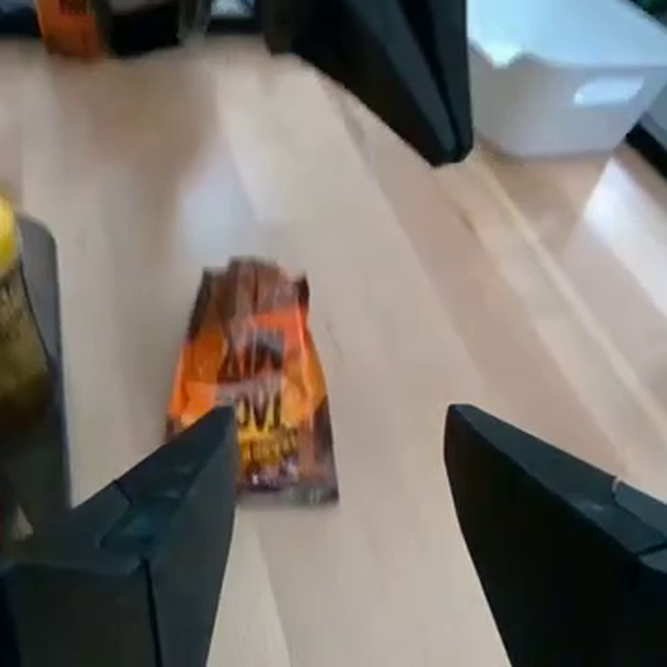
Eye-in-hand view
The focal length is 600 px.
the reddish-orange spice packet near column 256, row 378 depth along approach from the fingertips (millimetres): 160
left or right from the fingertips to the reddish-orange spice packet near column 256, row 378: left
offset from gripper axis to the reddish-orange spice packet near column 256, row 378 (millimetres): left 23 and down 64
